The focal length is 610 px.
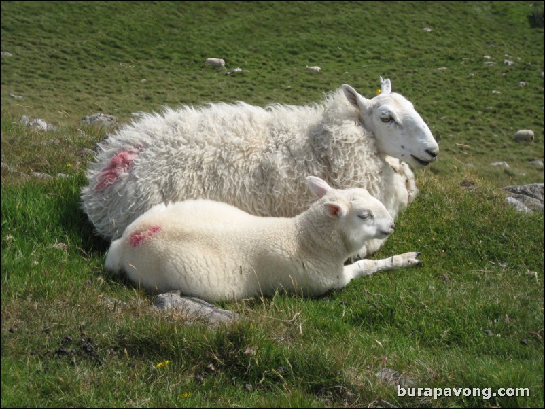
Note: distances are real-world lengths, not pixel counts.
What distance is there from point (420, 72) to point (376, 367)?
28468 mm

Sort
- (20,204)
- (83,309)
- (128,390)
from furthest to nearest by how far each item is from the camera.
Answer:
(20,204) → (83,309) → (128,390)

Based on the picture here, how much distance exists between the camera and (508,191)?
318 inches

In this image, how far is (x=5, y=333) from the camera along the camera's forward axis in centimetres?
414

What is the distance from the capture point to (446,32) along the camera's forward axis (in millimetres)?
36969

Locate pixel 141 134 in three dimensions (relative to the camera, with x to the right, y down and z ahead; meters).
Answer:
(-1.50, -0.81, 7.00)

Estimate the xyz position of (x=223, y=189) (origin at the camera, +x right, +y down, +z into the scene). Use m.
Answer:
(-0.52, -0.16, 6.50)

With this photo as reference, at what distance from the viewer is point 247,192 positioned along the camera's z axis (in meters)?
6.50

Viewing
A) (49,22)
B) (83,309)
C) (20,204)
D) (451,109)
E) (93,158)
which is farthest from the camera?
(49,22)

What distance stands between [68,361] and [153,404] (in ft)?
2.48

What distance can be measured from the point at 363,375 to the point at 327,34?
31348 mm

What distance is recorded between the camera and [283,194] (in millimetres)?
6523

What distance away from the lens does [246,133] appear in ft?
22.4

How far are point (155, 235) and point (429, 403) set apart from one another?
276 centimetres

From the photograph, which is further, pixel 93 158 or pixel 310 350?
pixel 93 158

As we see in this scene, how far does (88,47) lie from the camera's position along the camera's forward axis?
31656mm

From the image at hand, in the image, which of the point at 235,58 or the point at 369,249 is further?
the point at 235,58

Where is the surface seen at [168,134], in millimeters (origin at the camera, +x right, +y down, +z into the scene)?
(-1178, -787, 6883)

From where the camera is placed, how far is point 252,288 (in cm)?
538

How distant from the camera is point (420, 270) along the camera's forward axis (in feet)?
19.7

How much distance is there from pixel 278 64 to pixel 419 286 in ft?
83.1

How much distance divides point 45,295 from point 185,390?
157 centimetres
